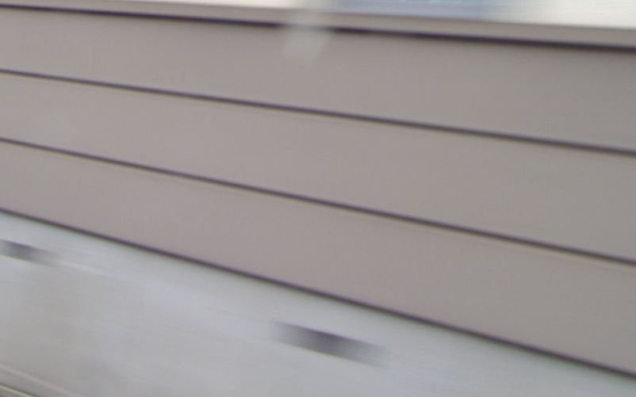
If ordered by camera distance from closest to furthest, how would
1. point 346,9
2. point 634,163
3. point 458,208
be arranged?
point 634,163 < point 458,208 < point 346,9

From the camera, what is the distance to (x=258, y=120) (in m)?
4.04

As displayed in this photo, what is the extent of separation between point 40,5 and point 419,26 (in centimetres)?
246

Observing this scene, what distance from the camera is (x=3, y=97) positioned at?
4.80m

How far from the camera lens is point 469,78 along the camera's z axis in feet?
11.9

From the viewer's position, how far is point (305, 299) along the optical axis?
12.7ft

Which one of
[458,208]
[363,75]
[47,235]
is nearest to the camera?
[458,208]

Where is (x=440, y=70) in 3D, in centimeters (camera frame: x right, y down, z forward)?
(55, -57, 370)

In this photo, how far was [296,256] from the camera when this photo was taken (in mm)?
3877

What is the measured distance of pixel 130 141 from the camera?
172 inches

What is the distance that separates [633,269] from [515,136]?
701mm

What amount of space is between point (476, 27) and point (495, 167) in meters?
0.61

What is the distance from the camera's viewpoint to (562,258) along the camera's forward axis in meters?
3.40

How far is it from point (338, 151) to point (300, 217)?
37cm

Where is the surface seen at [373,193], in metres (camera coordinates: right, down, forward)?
(0.25, -0.02, 3.75)

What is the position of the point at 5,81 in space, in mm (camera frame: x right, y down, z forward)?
(-1993, -721, 4787)

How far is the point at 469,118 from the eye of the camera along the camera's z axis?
3.61 meters

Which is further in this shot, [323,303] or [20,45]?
[20,45]

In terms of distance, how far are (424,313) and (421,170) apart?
622 mm

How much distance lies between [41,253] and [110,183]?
0.66 meters

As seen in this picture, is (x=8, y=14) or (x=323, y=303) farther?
(x=8, y=14)

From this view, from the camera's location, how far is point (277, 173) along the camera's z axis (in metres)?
3.98

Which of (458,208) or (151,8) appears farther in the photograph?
(151,8)
